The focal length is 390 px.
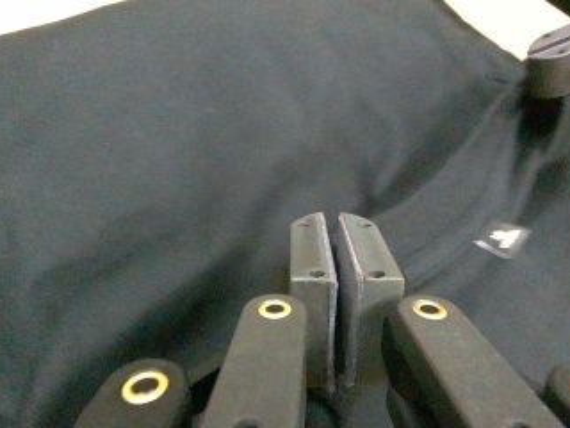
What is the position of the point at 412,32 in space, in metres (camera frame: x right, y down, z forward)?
(0.099, -0.140, 0.296)

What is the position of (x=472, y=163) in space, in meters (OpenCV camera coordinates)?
(0.120, -0.032, 0.244)

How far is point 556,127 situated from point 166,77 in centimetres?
27.0

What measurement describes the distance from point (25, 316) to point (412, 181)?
200 mm

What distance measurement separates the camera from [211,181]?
197mm

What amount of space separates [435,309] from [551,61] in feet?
0.538

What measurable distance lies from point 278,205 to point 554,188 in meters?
0.189

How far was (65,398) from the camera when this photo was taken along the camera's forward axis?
0.133 meters

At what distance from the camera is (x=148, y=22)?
9.65 inches

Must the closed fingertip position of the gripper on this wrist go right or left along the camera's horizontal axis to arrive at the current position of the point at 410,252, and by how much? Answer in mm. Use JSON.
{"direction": "right", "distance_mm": 53}

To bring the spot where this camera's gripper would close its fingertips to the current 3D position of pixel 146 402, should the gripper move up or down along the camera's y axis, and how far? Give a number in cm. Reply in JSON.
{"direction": "down", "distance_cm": 1.8}

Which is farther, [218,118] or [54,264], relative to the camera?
[218,118]

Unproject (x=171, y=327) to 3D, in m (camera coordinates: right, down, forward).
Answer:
(-0.046, 0.046, 0.158)

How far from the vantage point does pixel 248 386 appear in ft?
0.173

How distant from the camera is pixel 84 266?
161 mm

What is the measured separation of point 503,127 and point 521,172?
0.039m

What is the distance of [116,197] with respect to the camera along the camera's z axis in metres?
0.184

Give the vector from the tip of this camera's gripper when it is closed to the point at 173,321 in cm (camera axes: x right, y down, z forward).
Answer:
(-5.7, 3.7, 4.6)

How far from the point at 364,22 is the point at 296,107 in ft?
0.356

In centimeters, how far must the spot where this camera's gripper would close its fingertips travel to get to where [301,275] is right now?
3.4

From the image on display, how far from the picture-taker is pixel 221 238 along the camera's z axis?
18.1 centimetres

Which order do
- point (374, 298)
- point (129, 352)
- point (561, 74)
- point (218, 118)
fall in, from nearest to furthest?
point (374, 298) < point (129, 352) < point (561, 74) < point (218, 118)

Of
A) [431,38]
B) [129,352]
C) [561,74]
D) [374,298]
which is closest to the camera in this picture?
[374,298]

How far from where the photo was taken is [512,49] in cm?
33.7

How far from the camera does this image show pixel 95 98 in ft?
0.694

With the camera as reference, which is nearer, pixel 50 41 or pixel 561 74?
pixel 561 74

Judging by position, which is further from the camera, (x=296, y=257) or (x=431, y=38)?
(x=431, y=38)
